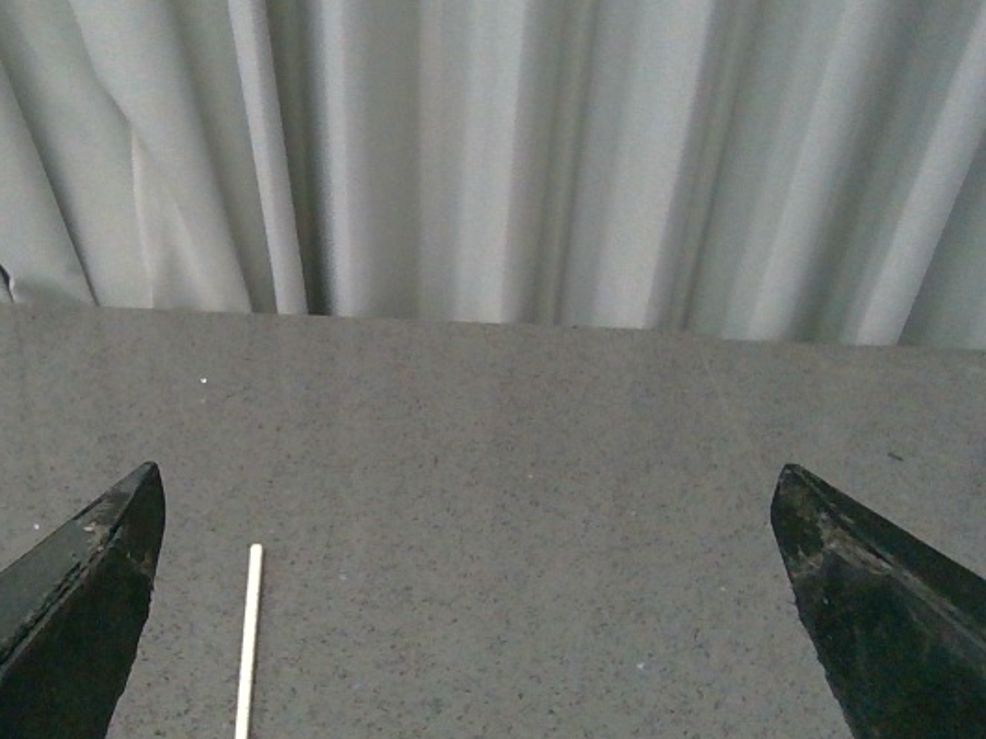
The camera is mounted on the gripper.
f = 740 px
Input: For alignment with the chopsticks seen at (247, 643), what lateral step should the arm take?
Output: 86 mm to the left.
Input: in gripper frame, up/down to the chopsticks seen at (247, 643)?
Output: 280 mm down.
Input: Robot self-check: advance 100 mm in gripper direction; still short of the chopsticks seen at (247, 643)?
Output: Yep.
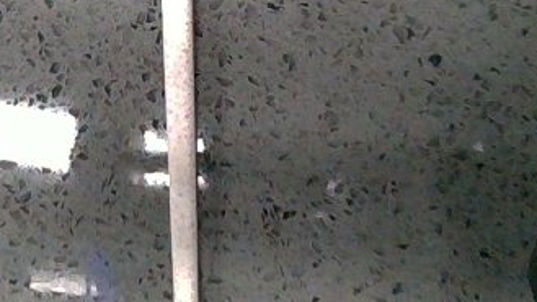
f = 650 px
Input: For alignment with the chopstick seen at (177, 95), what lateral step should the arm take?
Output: 12 mm to the left.
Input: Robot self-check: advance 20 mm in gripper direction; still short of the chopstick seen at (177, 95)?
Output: Yep.
